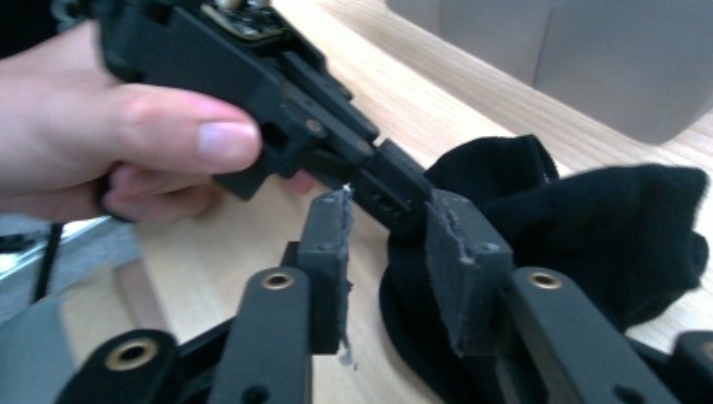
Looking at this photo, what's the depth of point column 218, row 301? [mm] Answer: 166 mm
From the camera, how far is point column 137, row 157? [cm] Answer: 12.1 cm
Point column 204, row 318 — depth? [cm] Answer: 16.3 cm
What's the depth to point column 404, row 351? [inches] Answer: 5.5 in
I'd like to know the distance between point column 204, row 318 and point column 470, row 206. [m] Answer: 0.126 m
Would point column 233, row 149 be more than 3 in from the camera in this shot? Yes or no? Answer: Yes
